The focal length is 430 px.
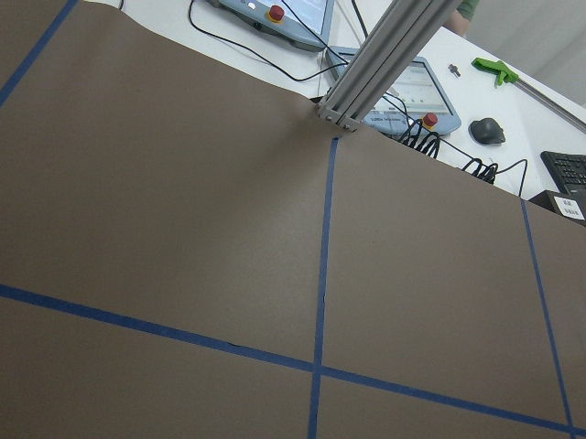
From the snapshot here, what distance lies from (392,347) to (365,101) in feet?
1.127

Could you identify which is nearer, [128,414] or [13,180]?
[128,414]

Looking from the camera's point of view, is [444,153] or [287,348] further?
[444,153]

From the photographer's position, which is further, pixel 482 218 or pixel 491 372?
pixel 482 218

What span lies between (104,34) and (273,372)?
1.541ft

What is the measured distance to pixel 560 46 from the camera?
2218 mm

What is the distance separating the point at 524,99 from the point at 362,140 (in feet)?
2.773

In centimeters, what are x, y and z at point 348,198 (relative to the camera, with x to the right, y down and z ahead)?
(7.8, -3.4, 60.1)

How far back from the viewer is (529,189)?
3.363 feet

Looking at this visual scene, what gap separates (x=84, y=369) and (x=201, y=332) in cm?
10.7

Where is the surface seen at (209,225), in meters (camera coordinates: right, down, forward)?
(-0.096, 0.004, 0.485)

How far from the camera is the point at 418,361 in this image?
521 millimetres

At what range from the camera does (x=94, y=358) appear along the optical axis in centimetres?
37.4

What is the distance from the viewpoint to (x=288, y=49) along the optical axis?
34.56 inches

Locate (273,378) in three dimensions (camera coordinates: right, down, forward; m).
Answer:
(-0.020, 0.160, 0.434)

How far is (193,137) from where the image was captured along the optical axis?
53.5 centimetres

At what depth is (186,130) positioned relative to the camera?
21.09 inches

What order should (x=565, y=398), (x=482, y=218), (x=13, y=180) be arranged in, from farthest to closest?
(x=482, y=218) → (x=565, y=398) → (x=13, y=180)

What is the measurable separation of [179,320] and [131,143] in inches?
8.49

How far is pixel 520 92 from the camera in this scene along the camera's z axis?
1259 millimetres

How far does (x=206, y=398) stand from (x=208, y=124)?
33.3 centimetres

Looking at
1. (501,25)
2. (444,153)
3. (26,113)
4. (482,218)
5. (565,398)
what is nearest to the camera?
(26,113)

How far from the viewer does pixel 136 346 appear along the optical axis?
39.3cm
